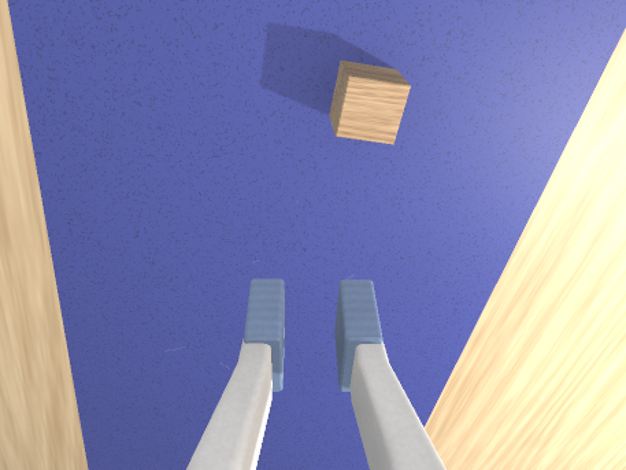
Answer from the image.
Left or right of the claw is the cube @ x=367, y=102?
[a] left [b] right
Answer: [b]
What is the remaining forward travel for the fingers to reach the cube @ x=367, y=102?
[a] 6 cm [b] 11 cm
Answer: [b]
Left/right offset of the spot at x=571, y=67 with respect to the end effector?
[a] left 13 cm [b] right 13 cm
Answer: [b]
Exercise: find the lateral displacement from the fingertips to the spot at x=202, y=0.
[a] left 4 cm [b] right 4 cm
Answer: [a]
